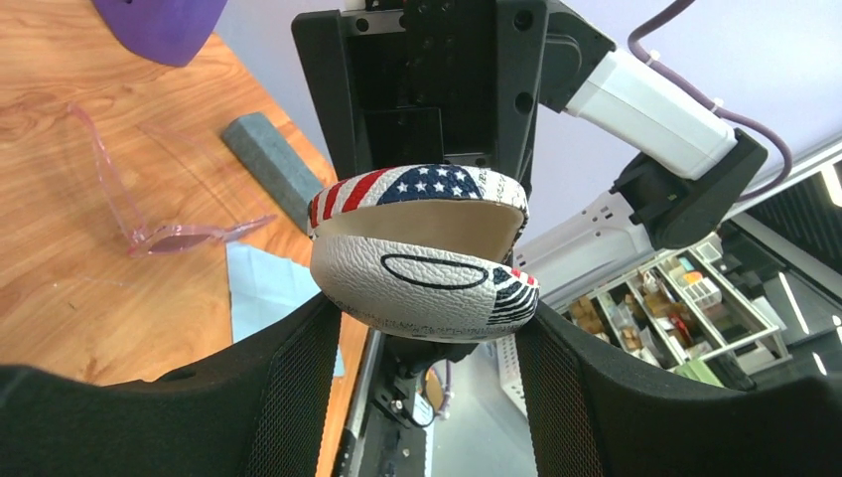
Tell me whether the light blue cloth located at [273, 287] is left or right of the end effector.
Answer:
left
find the forward offset of the light blue cloth located at [273, 287] from the fingertips along the gripper's axis
Answer:
16.5 centimetres
